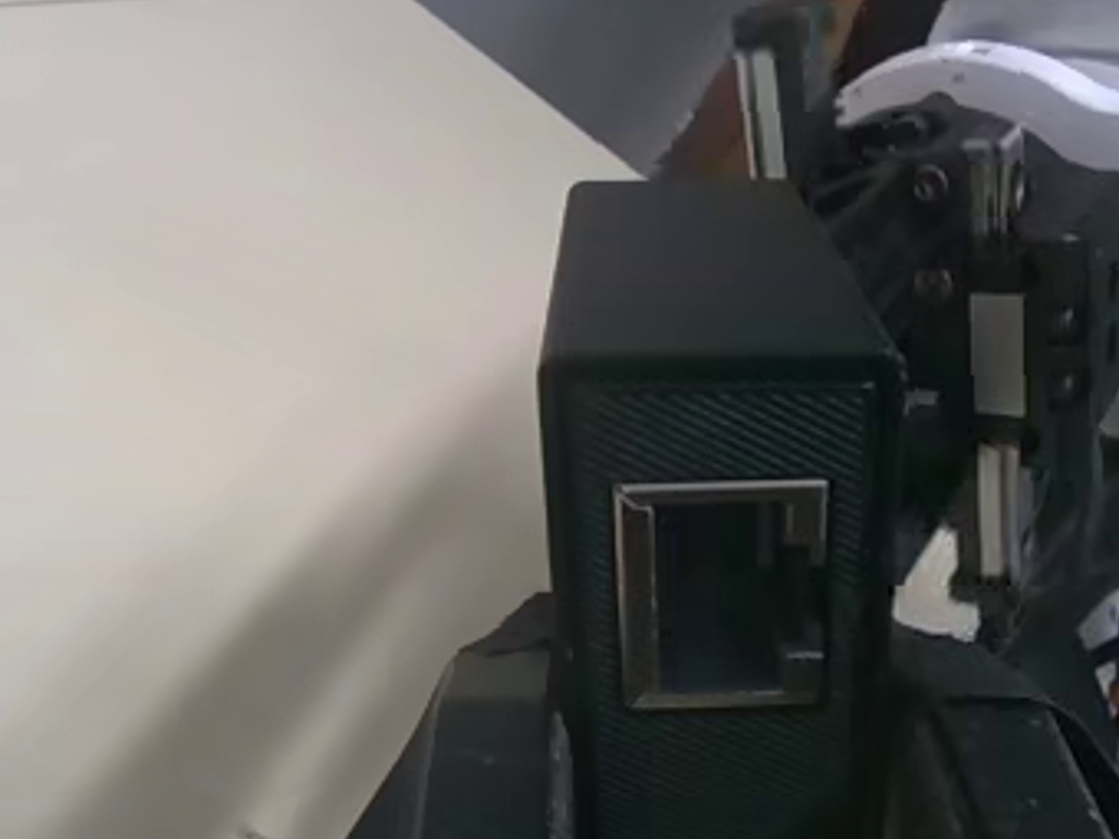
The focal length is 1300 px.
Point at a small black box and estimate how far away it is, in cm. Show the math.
Pixel: (719, 366)
Edges: (557, 651), (883, 651)
Span in the image = 883 − 557 = 326 px
True span ≈ 2.0 cm
Distance from the camera = focal length × true span ÷ span in the image = 1300 × 2.0 ÷ 326 = 8.0 cm
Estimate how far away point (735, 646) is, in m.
0.080
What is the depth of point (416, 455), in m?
0.357
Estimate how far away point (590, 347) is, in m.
0.077
